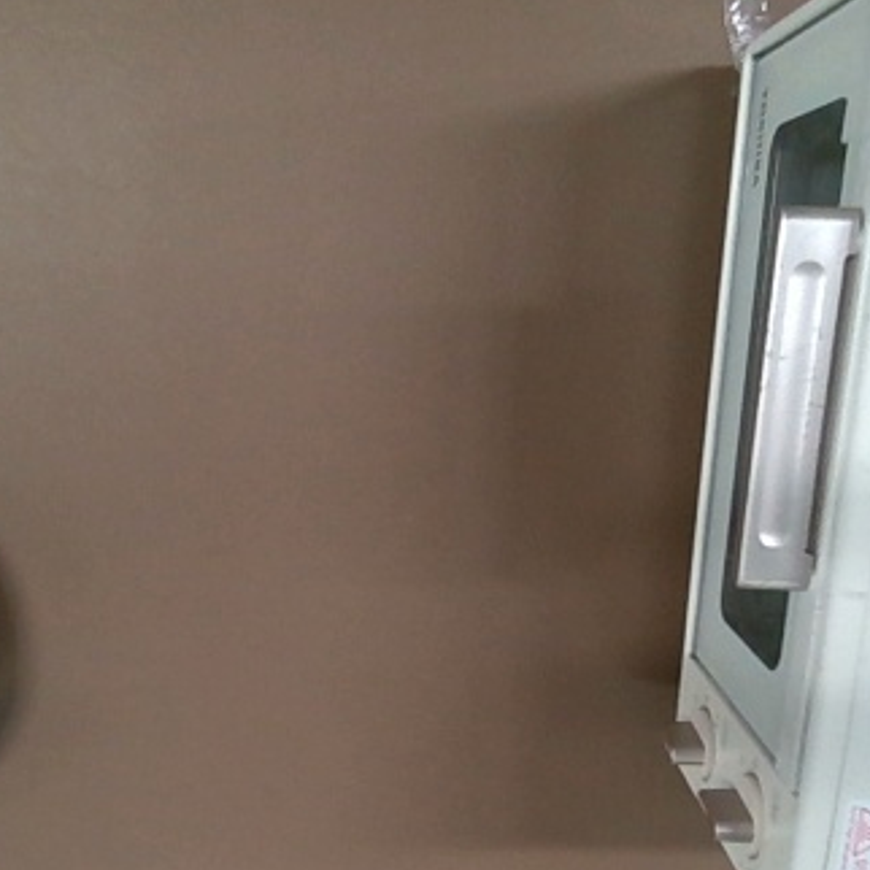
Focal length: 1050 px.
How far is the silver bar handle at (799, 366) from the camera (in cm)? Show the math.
True size: about 13.2 cm
Opposite edges: (768, 587), (822, 208)
Size in the image = sqrt((822 - 768)^2 + (587 - 208)^2) = 383 px
Depth = focal length * true size / size in the image = 1050 * 13.2 / 383 = 36.2 cm
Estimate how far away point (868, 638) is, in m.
0.370
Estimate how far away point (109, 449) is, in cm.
55.2
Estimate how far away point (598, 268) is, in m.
0.532
